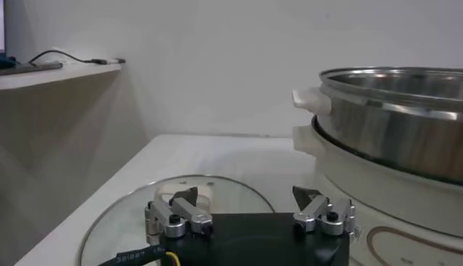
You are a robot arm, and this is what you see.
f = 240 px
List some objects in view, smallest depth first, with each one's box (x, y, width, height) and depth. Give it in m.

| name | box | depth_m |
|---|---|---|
| stainless steel steamer pot | [293, 67, 170, 117] | 0.210 |
| white electric cooker | [293, 119, 170, 147] | 0.244 |
| glass pot lid | [77, 175, 197, 91] | 0.360 |

